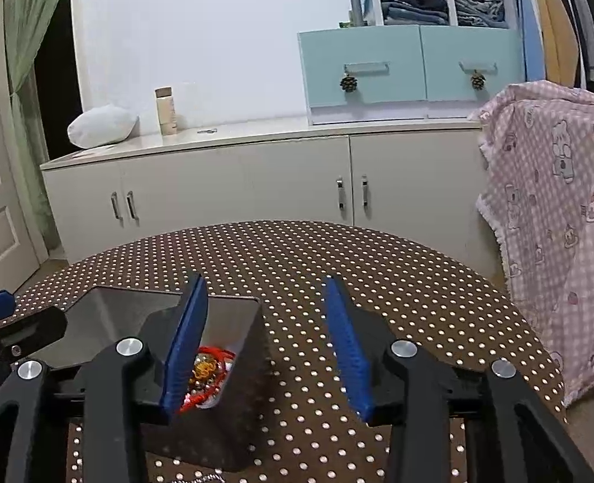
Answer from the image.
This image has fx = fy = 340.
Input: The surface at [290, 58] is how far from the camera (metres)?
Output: 1.26 metres
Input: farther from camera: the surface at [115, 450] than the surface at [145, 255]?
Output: No
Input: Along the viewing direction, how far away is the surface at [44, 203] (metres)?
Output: 1.95 metres
